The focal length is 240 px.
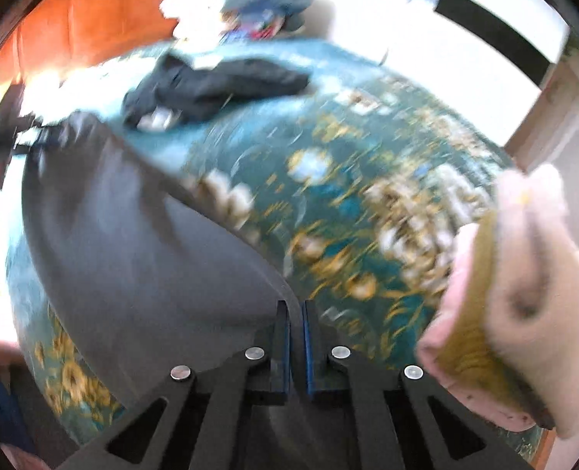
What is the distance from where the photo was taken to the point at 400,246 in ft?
0.91

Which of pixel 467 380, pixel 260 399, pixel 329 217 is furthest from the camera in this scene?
pixel 329 217

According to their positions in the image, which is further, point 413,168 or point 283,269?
point 413,168

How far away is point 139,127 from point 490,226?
0.56m

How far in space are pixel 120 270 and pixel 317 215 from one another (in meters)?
0.22

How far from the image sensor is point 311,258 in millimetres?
243

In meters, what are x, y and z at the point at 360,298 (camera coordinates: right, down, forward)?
(0.072, 0.064, 0.225)

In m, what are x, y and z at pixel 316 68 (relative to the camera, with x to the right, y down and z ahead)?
(0.092, -0.586, 0.672)

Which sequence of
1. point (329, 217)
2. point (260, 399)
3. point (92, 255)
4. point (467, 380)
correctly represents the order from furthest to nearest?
point (329, 217) → point (92, 255) → point (467, 380) → point (260, 399)

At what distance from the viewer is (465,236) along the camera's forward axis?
274 millimetres

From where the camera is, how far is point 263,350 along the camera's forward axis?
0.08 meters

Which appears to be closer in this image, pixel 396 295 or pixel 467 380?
pixel 467 380

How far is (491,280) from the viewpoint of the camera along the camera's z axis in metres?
0.16

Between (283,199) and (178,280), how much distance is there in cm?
16.3

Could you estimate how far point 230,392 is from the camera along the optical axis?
0.181 ft

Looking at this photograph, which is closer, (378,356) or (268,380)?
(268,380)

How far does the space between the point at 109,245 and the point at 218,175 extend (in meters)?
0.16

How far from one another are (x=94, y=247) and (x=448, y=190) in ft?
1.86

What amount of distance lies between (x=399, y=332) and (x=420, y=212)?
0.660 feet

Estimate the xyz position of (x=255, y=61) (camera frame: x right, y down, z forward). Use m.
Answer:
(-0.091, -0.466, 0.501)

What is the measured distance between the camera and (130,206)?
202 millimetres

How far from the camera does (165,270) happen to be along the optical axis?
0.17 meters

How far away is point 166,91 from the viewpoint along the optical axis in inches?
12.55
